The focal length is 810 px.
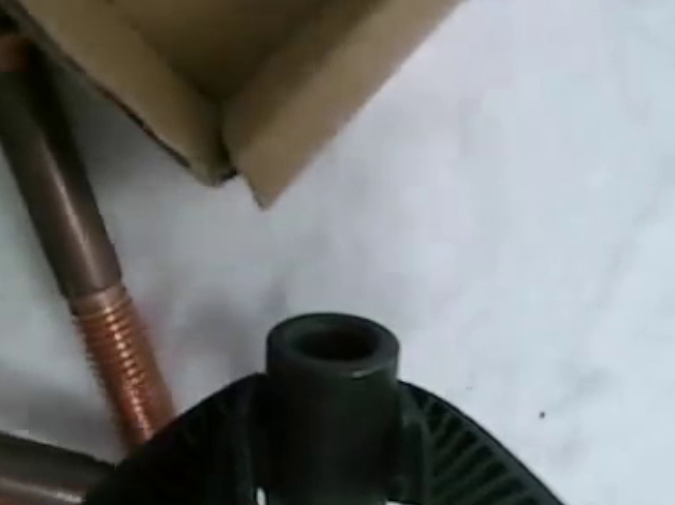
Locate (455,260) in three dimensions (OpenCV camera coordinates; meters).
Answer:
(0.019, 0.001, 0.128)

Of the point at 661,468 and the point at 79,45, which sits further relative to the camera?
the point at 661,468

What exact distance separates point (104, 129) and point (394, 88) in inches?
1.70

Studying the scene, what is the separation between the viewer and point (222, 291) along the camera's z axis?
127 millimetres

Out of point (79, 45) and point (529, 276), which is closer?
point (79, 45)

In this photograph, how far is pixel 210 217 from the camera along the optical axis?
0.124m

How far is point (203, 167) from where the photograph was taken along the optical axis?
0.087m

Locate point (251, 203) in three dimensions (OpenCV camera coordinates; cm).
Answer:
(-1.3, -0.7, 12.4)

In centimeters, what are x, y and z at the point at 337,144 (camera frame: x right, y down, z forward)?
(0.0, -1.6, 12.3)

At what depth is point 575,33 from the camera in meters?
0.121

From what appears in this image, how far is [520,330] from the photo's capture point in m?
0.131

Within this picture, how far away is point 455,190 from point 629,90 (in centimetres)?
3.0

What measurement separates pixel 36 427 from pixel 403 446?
60mm

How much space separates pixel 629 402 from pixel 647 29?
60 millimetres

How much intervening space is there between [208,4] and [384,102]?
1.12 inches

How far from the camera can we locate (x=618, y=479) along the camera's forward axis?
0.137 metres

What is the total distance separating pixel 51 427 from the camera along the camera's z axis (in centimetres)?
13.1

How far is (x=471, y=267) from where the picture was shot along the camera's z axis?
12.8 cm

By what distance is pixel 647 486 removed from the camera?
138mm

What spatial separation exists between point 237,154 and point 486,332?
61 millimetres

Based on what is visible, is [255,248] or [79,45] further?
[255,248]
